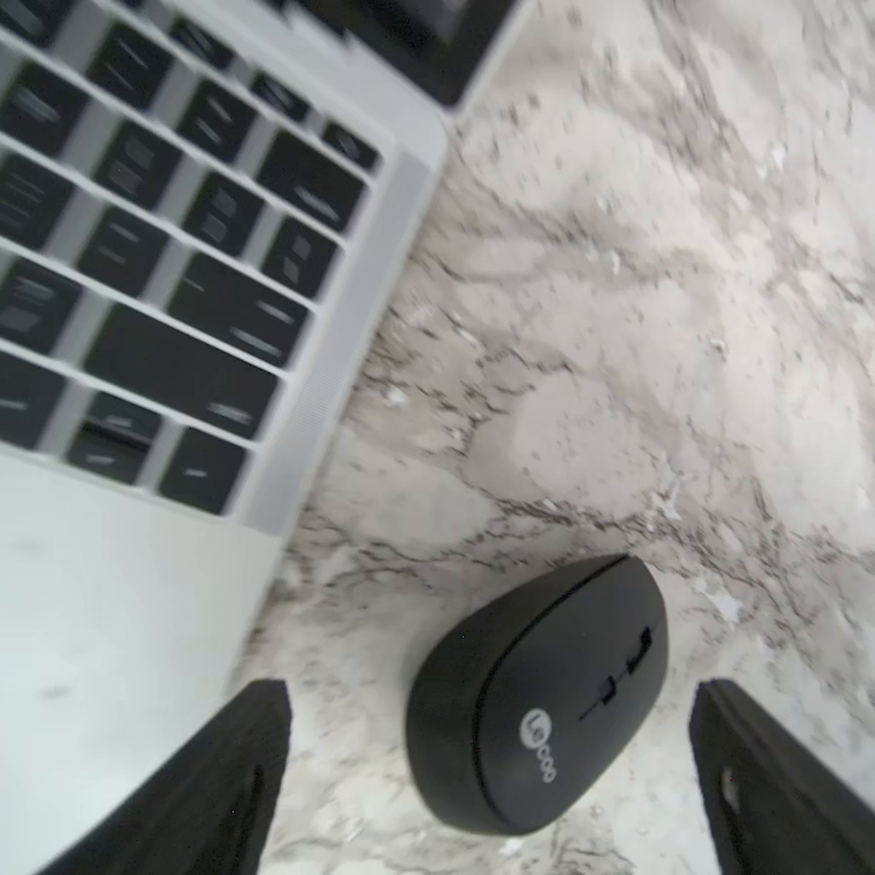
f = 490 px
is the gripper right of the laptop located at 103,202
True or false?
True.
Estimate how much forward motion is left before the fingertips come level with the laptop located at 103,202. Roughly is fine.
2 inches.
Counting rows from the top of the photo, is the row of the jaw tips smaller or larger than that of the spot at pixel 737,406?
Larger.
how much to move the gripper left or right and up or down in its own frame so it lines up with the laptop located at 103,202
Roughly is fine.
4 inches to the left and 3 inches up.
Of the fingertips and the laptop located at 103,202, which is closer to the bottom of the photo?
The fingertips.
